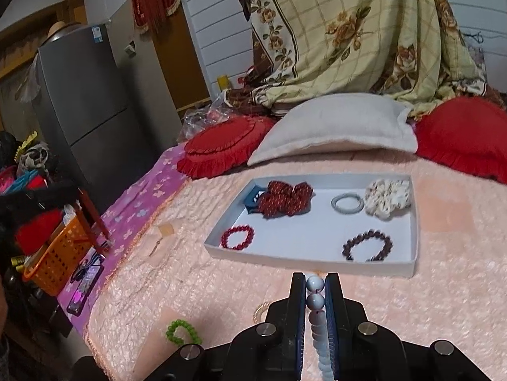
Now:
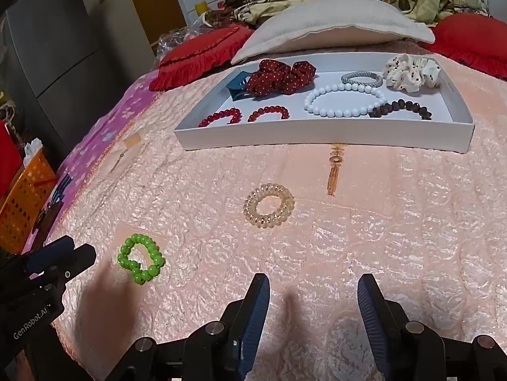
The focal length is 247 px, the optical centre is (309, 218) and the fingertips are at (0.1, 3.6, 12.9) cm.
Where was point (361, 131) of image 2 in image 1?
[333, 267]
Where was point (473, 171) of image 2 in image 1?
[411, 295]
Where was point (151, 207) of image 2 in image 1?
[188, 301]
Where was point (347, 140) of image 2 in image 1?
[325, 270]
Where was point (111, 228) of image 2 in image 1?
[157, 309]
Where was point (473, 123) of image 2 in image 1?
[418, 256]
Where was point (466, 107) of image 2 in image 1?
[416, 241]
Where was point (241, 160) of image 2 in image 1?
[252, 277]
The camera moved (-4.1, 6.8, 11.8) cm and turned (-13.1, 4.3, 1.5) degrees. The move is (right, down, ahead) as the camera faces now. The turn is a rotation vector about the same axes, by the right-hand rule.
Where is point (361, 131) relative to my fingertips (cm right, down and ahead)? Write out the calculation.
Same point in image 1: (333, 267)
Lens distortion: too large to triangulate
Estimated depth ≈ 21.4 cm
Right of the camera ≈ 4.8 cm
Down from the camera ≈ -8.0 cm
From the fingertips = (right, down, depth) - fingertips = (4.8, -8.0, 21.4) - (0.1, 3.6, 12.9) = (4.7, -11.6, 8.5) cm
Between the fingers? no
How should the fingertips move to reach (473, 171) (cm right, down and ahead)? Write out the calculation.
Same point in image 1: (411, 295)
Lens distortion: too large to triangulate
Estimated depth ≈ 18.6 cm
Right of the camera ≈ 14.9 cm
Down from the camera ≈ -4.3 cm
From the fingertips = (right, down, depth) - fingertips = (14.9, -4.3, 18.6) - (0.1, 3.6, 12.9) = (14.8, -7.9, 5.7) cm
Between the fingers? no
